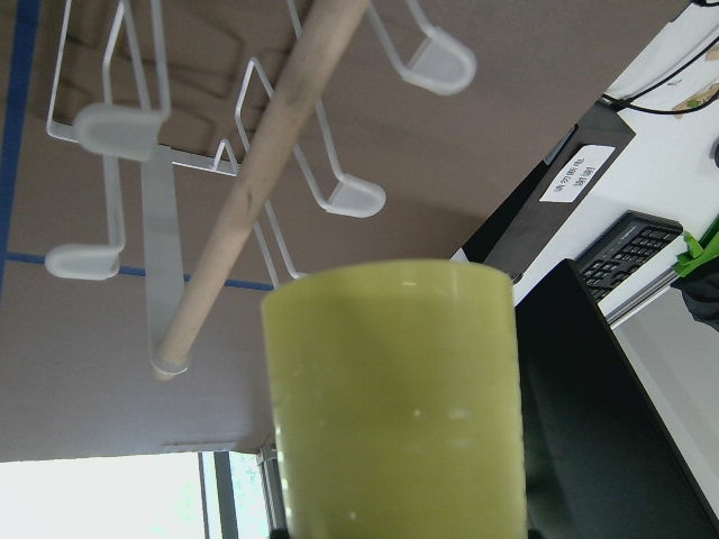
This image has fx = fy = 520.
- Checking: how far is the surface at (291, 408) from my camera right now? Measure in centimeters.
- 11.5 cm
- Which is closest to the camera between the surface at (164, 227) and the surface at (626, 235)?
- the surface at (164, 227)
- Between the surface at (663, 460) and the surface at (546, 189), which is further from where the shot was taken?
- the surface at (546, 189)
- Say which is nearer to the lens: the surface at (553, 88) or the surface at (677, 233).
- the surface at (553, 88)
